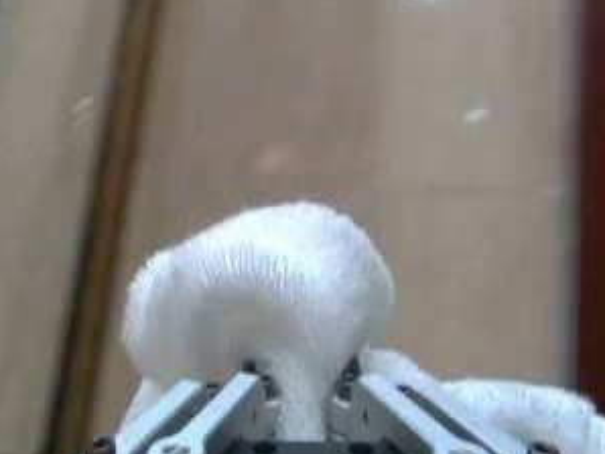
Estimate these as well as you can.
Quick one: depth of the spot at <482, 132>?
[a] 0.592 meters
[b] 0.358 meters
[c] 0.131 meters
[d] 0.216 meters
[a]
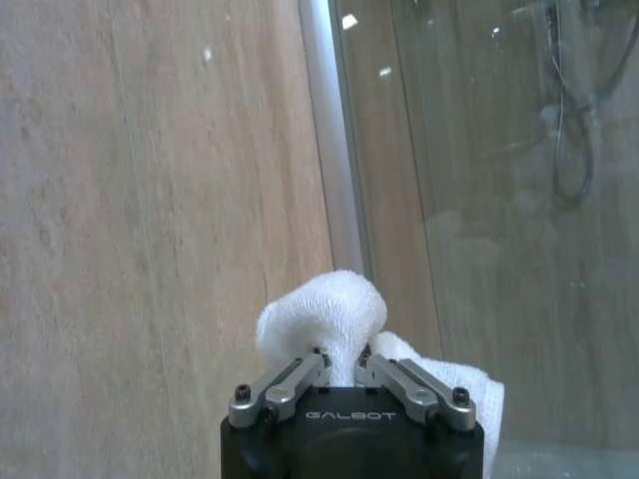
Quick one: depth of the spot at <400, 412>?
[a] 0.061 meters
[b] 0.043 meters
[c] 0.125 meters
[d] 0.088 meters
[c]
